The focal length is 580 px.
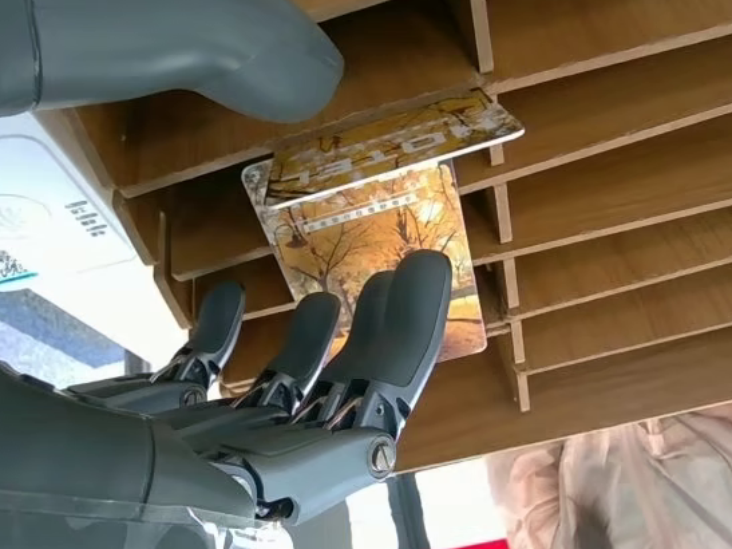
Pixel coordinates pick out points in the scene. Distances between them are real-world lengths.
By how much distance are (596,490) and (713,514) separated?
0.127 m

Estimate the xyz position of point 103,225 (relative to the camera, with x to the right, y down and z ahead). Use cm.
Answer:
(-11.0, -2.1, 23.6)

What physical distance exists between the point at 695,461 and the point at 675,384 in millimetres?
570

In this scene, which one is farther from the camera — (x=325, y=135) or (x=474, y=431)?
(x=474, y=431)

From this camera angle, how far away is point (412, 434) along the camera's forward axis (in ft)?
0.701

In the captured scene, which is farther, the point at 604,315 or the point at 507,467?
the point at 507,467

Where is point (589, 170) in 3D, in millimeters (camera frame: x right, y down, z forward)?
(66, -31, 177)

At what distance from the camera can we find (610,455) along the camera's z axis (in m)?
0.746

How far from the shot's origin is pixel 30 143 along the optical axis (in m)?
0.198

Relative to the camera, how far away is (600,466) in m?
0.748

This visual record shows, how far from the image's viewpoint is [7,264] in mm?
247

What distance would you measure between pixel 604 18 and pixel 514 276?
0.071m

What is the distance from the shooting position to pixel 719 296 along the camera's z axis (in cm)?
19.8

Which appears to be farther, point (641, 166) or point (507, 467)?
point (507, 467)

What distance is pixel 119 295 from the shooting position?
295mm

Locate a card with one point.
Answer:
[374,230]

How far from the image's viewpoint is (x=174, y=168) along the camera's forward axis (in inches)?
5.72

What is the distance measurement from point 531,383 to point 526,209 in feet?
0.274
